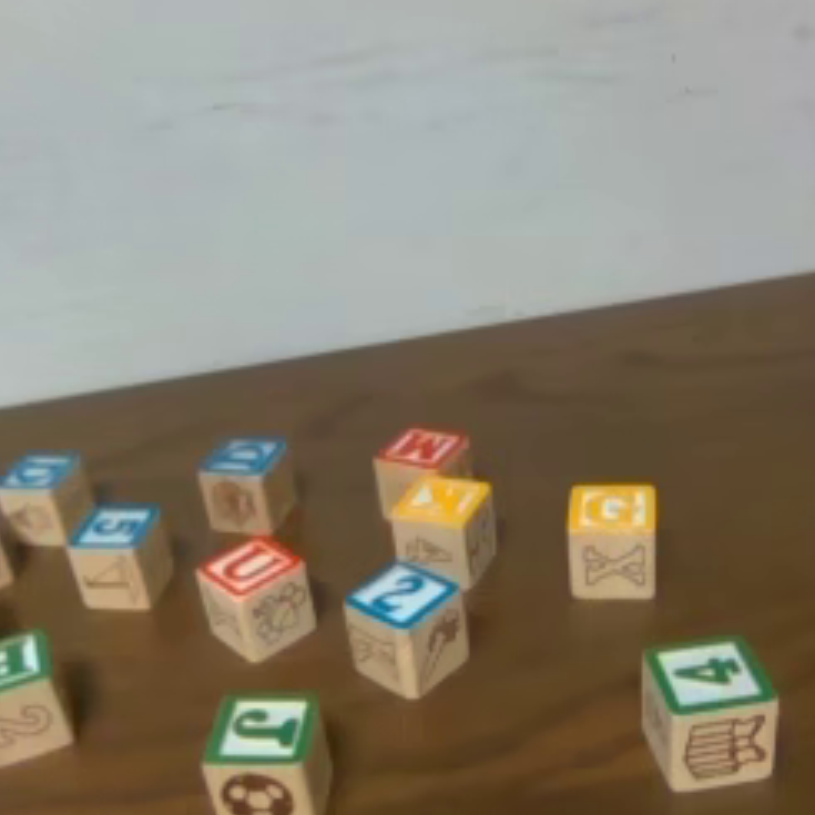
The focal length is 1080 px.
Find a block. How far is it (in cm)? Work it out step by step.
Pixel: (713, 710)
Edges: (700, 642), (720, 783)
Size in pixels = √((720 − 700)² + (783 − 642)²) = 142 px
True size ≈ 4.1 cm
Depth = focal length × true size / size in pixels = 1080 × 4.1 / 142 = 31.2 cm
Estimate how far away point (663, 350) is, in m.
0.56
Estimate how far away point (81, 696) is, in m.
0.39
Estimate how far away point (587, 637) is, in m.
0.38
